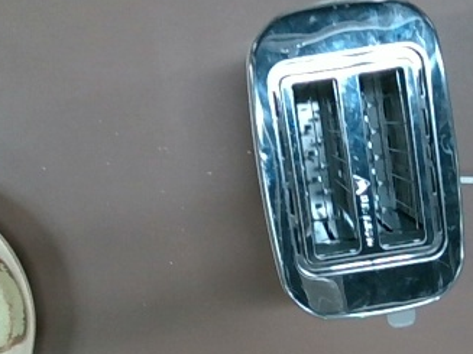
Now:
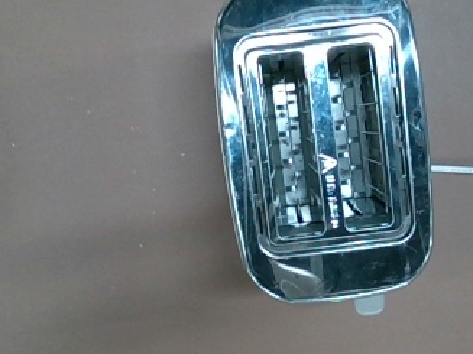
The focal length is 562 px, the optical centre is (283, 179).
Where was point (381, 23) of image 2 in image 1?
[410, 48]
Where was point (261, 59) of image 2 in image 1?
[294, 86]
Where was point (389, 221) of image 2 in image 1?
[422, 238]
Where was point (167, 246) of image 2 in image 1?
[196, 262]
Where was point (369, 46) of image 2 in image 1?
[398, 70]
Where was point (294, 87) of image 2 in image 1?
[318, 106]
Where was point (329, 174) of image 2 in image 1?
[363, 194]
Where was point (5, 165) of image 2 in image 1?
[36, 188]
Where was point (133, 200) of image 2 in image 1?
[163, 218]
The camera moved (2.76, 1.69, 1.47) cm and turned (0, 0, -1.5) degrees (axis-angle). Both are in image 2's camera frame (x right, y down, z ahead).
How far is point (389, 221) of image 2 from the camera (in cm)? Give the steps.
Same point in image 1: (422, 238)
Lens distortion: small
With the camera's turn undone = (422, 238) rotated by (0, 0, 1.5) degrees = (420, 242)
Parallax in x = 420 - 389 = 31 px
Pixels from centre = 420 - 283 = 137 px
Depth = (focal length * move right - pixels from centre * move ahead) / parallax = (562 * 2.76 - 137 * 1.47) / 31 = (1551.12 - 201.39) / 31 = 1349.73 / 31 = 43.5 cm
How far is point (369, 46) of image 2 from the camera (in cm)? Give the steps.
Same point in image 1: (398, 70)
Lens distortion: small
With the camera's turn undone = (398, 70) rotated by (0, 0, 1.5) degrees = (401, 73)
Parallax in x = 401 - 369 = 32 px
Pixels from centre = 401 - 283 = 118 px
Depth = (focal length * move right - pixels from centre * move ahead) / parallax = (562 * 2.76 - 118 * 1.47) / 32 = (1551.12 - 173.46) / 32 = 1377.66 / 32 = 43.1 cm
